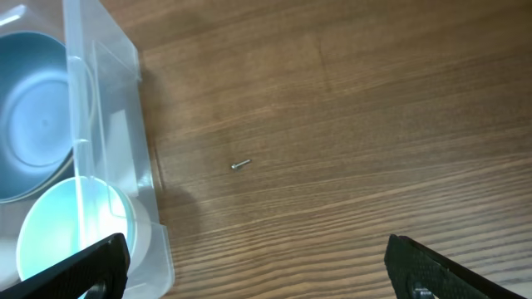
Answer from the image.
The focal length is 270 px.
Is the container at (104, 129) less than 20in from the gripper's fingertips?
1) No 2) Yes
2) Yes
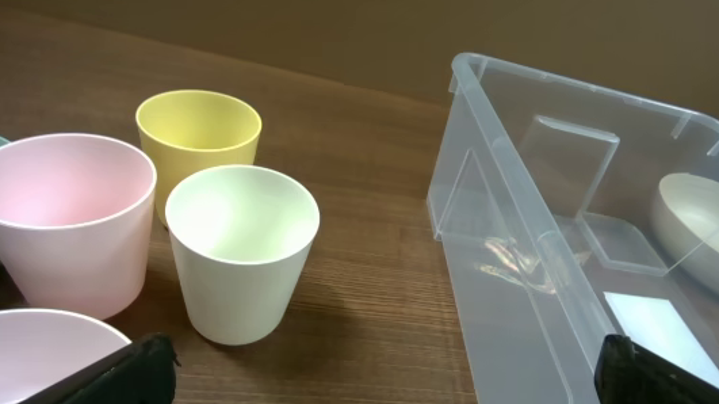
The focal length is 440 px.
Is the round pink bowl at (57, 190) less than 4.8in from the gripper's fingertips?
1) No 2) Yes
1) No
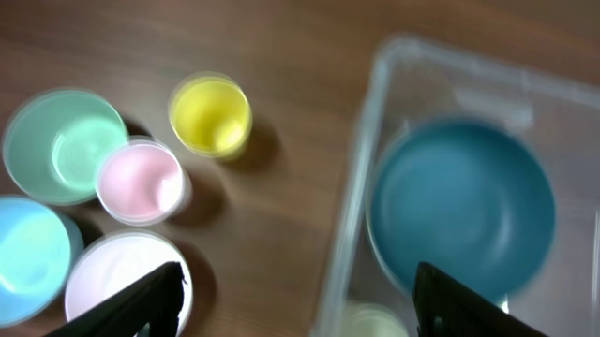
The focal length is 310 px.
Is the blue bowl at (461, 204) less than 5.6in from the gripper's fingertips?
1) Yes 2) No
2) No
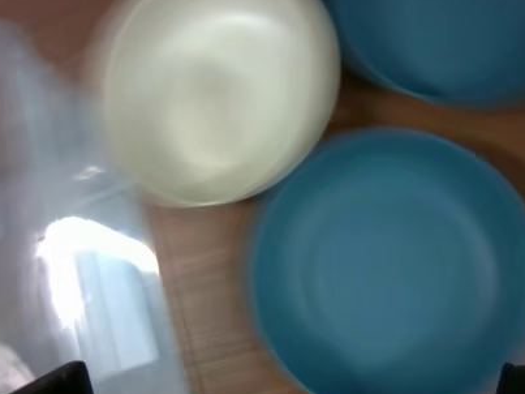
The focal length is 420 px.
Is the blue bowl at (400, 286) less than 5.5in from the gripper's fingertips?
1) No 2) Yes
1) No
